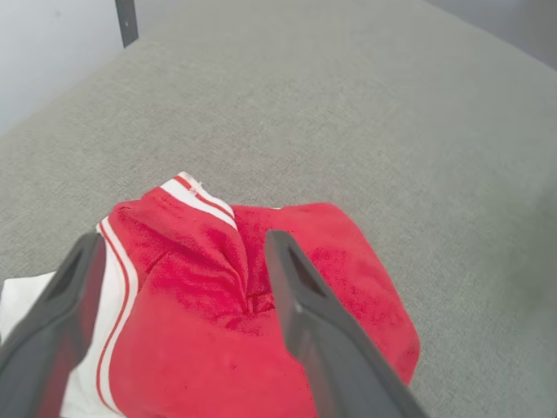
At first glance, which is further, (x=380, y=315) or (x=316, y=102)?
(x=316, y=102)

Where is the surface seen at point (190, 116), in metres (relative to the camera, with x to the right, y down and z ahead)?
(-0.083, -0.089, 0.372)

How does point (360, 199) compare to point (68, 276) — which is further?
point (360, 199)

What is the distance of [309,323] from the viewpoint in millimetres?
82

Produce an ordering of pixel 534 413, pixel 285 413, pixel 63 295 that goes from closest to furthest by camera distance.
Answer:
pixel 63 295
pixel 285 413
pixel 534 413

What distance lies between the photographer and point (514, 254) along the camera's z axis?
38.4 centimetres

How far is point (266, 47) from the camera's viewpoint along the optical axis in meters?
0.44

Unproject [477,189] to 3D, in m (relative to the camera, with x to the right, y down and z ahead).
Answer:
(0.176, -0.019, 0.403)

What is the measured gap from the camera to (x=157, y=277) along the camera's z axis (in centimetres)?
23.4

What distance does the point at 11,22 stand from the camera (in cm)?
41.4

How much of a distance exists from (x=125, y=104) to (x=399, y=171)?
0.868ft

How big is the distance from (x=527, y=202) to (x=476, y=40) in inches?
8.72

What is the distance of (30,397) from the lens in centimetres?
5.7

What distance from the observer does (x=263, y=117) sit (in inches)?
15.15

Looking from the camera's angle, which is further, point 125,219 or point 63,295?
point 125,219

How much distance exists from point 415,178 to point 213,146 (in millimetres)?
183

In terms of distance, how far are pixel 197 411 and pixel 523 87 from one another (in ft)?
1.60

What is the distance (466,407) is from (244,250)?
0.20 m

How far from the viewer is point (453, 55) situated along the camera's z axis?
49.4 centimetres

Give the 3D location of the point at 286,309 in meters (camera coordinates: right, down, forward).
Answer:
(0.001, 0.021, 0.090)

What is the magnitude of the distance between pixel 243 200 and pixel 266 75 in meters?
0.16

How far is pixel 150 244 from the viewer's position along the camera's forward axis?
0.812 feet

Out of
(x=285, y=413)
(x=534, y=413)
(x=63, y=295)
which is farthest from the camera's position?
(x=534, y=413)
